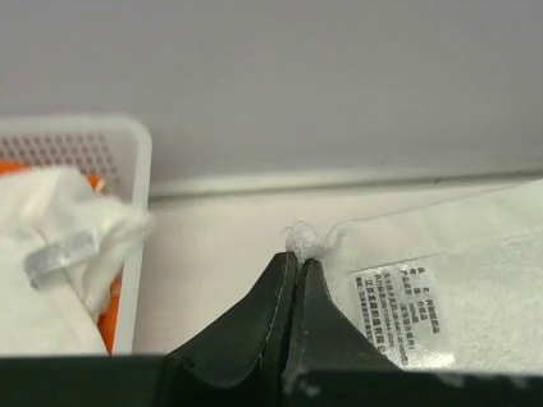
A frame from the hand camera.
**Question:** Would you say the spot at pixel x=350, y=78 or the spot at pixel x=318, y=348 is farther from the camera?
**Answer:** spot at pixel x=350, y=78

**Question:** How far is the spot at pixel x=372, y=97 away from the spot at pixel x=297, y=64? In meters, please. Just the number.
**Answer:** 0.090

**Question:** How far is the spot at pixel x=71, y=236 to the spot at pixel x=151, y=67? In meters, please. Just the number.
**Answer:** 0.168

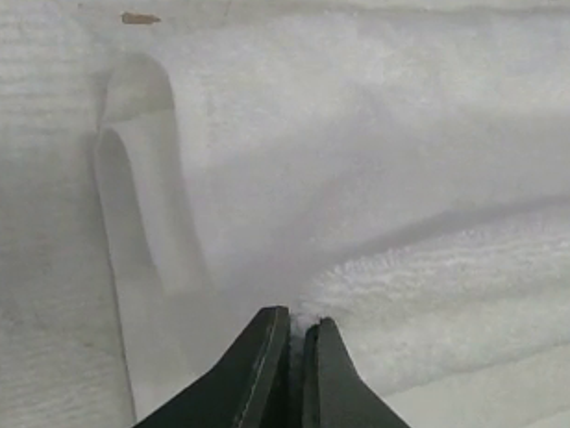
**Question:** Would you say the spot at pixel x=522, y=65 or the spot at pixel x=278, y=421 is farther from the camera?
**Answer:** spot at pixel x=522, y=65

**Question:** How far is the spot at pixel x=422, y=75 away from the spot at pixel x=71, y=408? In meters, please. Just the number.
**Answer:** 0.173

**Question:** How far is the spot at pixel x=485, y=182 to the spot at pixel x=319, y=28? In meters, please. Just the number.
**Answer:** 0.089

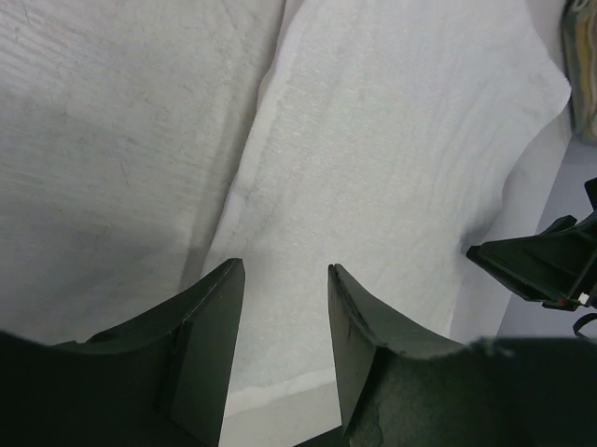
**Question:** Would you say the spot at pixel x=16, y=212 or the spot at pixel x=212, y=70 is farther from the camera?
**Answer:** spot at pixel x=212, y=70

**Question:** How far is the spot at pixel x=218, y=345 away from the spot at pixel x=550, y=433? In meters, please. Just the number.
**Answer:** 0.094

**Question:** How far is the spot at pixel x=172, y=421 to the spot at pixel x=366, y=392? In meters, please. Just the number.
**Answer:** 0.038

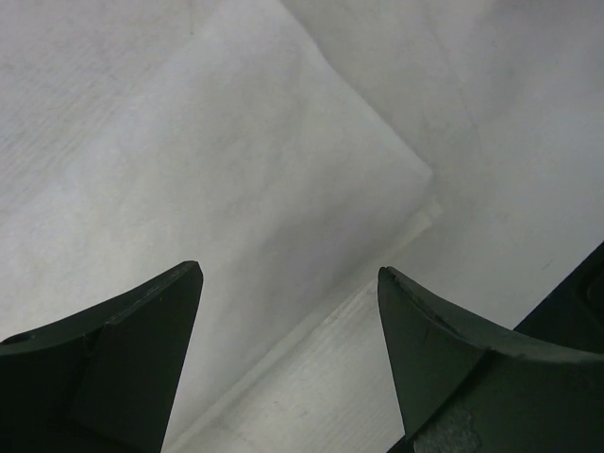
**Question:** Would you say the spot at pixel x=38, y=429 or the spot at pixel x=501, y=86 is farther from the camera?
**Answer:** spot at pixel x=501, y=86

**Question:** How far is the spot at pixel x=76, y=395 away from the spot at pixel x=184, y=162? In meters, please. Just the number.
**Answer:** 0.181

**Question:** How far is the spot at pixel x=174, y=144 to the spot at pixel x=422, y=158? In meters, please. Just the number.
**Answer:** 0.160

